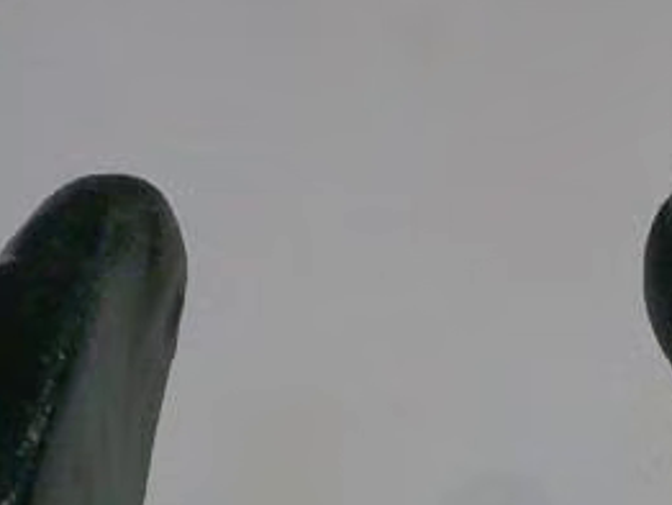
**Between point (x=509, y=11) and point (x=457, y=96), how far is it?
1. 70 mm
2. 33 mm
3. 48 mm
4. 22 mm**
1

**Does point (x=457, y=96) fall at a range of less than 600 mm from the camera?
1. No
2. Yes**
2

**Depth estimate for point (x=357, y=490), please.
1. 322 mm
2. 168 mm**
2

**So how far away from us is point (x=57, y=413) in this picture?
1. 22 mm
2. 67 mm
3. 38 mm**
2

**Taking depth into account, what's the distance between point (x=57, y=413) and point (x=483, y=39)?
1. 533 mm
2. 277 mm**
2

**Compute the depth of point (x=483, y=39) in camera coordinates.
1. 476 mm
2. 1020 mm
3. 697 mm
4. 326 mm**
4

